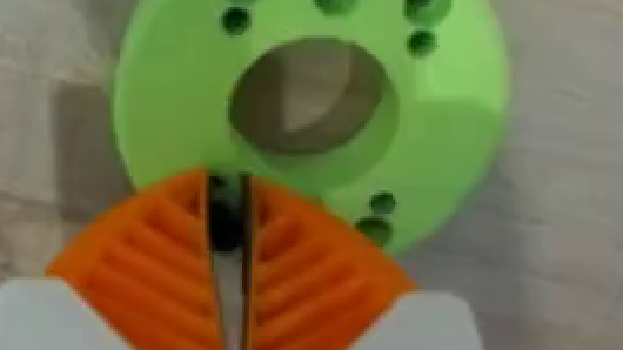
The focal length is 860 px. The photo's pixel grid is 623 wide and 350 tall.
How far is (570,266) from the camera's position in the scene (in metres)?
0.247

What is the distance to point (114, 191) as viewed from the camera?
216 mm

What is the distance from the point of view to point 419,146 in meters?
0.198

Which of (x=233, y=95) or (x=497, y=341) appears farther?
(x=497, y=341)

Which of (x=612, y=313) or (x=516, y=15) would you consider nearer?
(x=516, y=15)

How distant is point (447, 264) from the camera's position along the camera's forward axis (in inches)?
9.48

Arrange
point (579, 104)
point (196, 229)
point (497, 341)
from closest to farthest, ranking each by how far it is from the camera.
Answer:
point (196, 229) < point (579, 104) < point (497, 341)

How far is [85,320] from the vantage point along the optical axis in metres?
0.150

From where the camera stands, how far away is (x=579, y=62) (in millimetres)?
217

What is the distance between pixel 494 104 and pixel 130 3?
8.5 cm

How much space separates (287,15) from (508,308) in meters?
0.118

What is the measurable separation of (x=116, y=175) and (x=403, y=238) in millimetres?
73

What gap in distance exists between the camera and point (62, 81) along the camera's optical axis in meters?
0.200

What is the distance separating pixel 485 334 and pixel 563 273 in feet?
0.092

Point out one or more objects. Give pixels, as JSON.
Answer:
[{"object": "lime-green ring", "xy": [311, 59]}]

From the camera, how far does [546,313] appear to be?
0.833 feet

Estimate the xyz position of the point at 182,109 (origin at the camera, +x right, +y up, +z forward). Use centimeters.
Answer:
(-2.9, 1.4, 18.6)

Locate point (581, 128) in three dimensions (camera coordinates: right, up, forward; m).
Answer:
(0.068, 0.012, 0.226)
